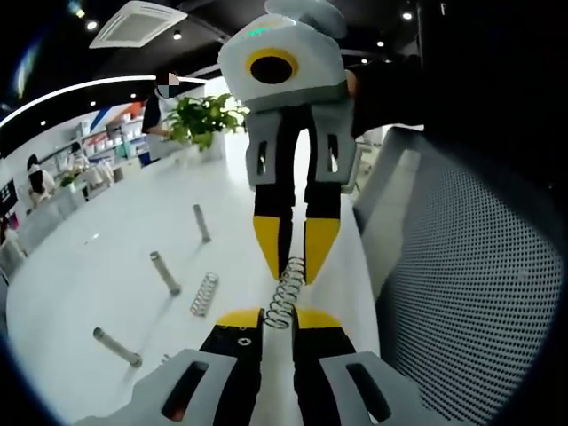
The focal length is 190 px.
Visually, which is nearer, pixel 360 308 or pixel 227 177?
pixel 360 308

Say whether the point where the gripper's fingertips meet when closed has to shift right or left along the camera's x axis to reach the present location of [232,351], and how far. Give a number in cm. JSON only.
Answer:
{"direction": "left", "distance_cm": 2.3}

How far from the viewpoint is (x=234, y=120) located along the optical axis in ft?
2.47

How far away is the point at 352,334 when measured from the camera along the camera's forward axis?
0.448 feet

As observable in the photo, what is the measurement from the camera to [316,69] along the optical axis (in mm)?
80

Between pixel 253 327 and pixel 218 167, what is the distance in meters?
0.67

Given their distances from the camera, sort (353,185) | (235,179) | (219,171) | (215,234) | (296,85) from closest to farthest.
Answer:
(296,85), (353,185), (215,234), (235,179), (219,171)

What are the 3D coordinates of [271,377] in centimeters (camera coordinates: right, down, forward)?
(-0.8, 12.4, 10.8)

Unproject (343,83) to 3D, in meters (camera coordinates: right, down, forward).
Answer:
(0.039, -0.086, 0.092)

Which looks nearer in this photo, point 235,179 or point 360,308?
point 360,308

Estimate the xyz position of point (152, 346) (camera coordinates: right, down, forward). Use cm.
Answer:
(-12.8, 12.5, 11.9)

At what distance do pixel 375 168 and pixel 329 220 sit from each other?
233 millimetres

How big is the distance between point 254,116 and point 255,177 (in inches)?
1.99

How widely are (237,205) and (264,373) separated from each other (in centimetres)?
30.4

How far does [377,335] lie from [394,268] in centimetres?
8.9

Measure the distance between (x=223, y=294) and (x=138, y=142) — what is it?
16.017ft

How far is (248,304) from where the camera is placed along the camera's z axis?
172 millimetres

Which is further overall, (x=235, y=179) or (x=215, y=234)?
(x=235, y=179)

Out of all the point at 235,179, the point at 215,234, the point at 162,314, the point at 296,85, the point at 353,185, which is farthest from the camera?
the point at 235,179

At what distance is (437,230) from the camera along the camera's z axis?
13.7cm

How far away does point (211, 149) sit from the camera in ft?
2.44

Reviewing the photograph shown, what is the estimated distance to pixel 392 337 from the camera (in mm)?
138

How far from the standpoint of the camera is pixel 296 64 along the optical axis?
0.251 feet

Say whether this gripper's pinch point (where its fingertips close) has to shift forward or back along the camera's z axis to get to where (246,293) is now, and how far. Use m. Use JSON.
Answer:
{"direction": "forward", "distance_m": 0.071}

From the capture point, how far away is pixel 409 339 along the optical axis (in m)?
0.12

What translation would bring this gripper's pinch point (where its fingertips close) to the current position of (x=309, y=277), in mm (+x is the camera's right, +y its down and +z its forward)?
(15, -20, 5)

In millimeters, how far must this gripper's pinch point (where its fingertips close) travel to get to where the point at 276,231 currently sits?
52
